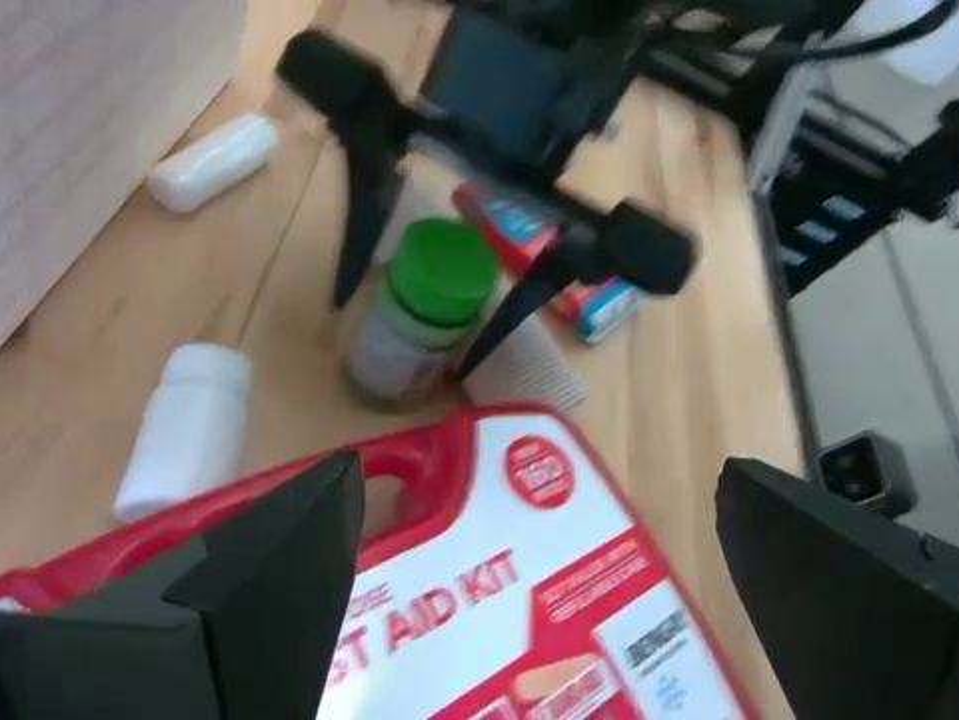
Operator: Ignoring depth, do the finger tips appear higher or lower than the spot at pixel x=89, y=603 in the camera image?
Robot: Higher.
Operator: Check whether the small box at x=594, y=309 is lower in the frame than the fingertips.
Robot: No.
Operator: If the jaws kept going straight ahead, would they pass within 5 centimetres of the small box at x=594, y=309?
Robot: No.
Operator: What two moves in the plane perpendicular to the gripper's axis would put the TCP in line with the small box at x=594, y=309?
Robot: 7.7 centimetres right / 7.8 centimetres down.
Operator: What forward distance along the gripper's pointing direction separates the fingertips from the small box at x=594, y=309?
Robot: 40.9 centimetres.
